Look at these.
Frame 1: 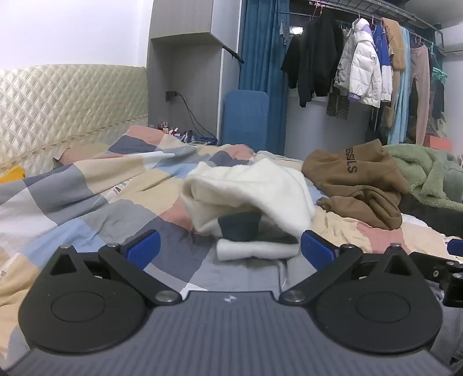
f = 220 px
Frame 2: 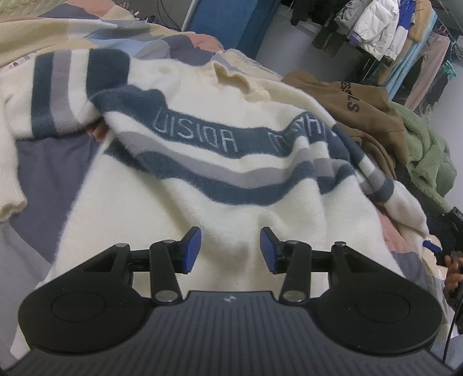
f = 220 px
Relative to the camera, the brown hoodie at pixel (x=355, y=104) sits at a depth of 0.51 m.
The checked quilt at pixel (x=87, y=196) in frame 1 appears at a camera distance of 0.52 m.
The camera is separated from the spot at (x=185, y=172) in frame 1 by 0.82 m.
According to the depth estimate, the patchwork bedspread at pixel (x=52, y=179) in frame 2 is 0.17 m from the camera.
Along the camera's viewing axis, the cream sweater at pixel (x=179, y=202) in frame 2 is 0.19 m out.
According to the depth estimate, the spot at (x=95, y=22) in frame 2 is 0.37 m from the camera.
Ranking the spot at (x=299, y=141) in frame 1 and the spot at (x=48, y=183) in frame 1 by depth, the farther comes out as the spot at (x=299, y=141) in frame 1.
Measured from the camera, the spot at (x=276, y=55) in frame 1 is 2.12 m away.
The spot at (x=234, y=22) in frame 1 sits 1.60 m from the camera.
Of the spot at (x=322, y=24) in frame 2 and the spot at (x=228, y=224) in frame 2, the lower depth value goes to the spot at (x=228, y=224) in frame 2.
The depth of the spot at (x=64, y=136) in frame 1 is 0.76 m.
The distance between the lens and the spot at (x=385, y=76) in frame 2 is 1.17 m.
